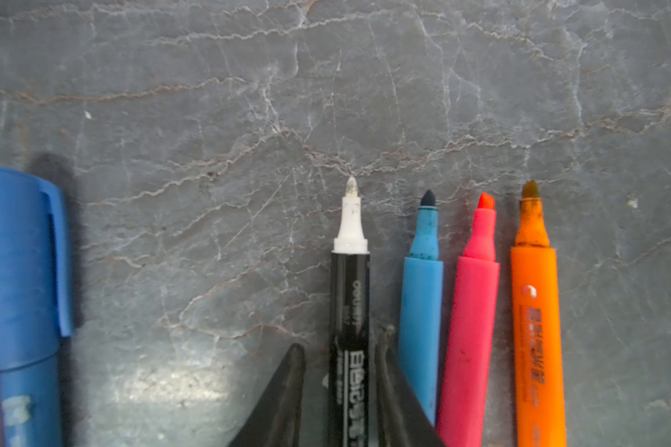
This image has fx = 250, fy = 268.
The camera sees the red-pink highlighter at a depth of ninety-four millimetres.
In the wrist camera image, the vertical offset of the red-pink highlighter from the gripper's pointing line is seventeen millimetres up.
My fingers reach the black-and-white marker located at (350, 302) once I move five millimetres to the right, twenty-four millimetres up and four millimetres forward.
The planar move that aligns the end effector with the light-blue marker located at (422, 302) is thirty-one millimetres to the right and twenty-two millimetres up.
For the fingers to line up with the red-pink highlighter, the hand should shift fifty-two millimetres to the right.
